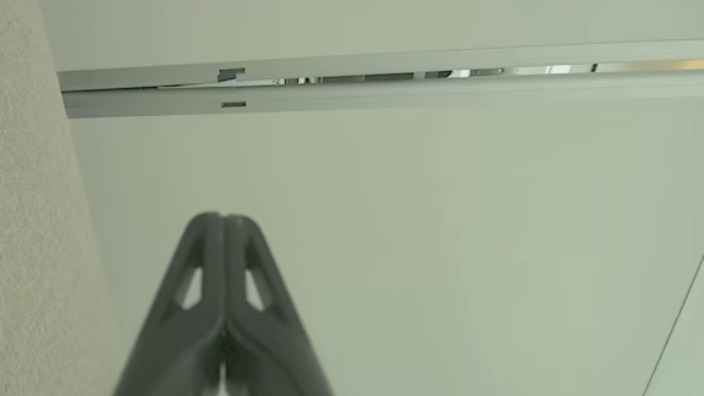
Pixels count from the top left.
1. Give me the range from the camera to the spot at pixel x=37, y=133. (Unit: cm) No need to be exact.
Approximately 35 cm.
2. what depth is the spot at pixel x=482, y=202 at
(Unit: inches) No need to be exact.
Depth: 29 in.
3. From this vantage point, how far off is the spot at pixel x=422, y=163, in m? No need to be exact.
Looks like 0.69 m.
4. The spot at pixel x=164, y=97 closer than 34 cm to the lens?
no
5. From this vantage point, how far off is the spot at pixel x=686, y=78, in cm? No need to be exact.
Roughly 67 cm.
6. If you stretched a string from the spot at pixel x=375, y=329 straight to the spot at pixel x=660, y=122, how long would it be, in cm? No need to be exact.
41 cm or so.
